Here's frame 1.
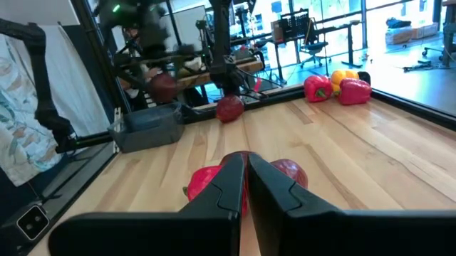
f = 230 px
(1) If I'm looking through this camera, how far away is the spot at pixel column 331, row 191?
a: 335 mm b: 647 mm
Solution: a
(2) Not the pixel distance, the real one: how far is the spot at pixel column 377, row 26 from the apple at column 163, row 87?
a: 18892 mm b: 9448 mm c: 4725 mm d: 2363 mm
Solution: c
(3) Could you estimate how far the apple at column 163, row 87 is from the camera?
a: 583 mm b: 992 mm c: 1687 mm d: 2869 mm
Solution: a
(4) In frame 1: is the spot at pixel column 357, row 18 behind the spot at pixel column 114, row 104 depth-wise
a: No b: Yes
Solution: b
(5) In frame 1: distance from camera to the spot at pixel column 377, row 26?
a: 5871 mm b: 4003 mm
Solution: b
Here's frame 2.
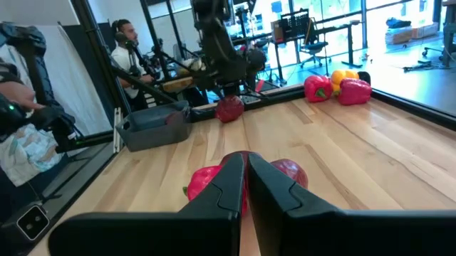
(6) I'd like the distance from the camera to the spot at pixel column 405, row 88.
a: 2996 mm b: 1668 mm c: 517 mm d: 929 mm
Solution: a
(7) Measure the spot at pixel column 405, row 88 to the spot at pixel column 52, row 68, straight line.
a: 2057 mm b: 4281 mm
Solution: b
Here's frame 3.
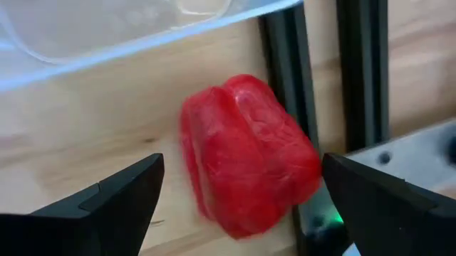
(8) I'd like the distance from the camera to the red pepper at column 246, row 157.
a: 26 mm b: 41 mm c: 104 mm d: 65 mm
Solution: c
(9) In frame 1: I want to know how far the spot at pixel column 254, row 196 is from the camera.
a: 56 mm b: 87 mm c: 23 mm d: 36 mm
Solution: b
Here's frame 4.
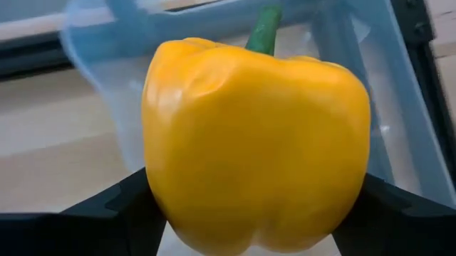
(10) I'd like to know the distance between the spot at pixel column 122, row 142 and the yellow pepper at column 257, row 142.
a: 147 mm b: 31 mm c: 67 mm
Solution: a
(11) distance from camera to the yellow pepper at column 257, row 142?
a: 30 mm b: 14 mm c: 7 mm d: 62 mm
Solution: d
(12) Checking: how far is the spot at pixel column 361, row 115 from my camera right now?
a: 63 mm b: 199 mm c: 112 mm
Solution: a
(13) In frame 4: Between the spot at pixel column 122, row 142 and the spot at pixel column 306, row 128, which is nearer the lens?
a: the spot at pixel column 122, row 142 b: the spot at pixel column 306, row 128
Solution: b
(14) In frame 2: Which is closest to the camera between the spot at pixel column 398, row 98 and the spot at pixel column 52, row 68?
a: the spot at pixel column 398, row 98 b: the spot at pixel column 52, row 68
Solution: a
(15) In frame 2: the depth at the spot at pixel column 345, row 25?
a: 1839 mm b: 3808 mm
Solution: b
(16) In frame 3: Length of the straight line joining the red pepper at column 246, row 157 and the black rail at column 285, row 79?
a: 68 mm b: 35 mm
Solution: a
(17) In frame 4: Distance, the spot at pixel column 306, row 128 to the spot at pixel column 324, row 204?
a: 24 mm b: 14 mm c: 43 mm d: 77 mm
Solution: a
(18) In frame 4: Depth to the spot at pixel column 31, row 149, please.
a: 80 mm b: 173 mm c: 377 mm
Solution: b
